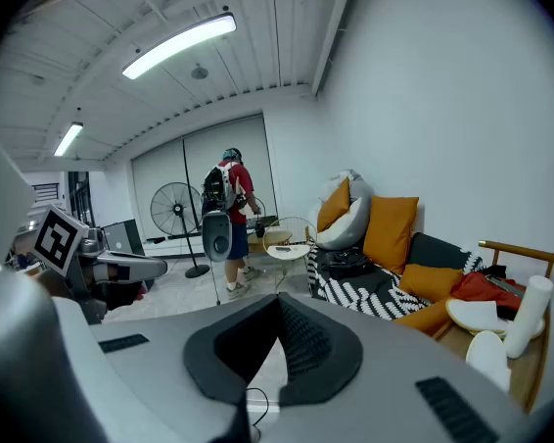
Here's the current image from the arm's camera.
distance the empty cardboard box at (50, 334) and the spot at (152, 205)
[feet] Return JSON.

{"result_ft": null}

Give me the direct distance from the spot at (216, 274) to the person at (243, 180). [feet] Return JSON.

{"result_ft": 4.8}

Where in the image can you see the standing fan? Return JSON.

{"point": [176, 210]}

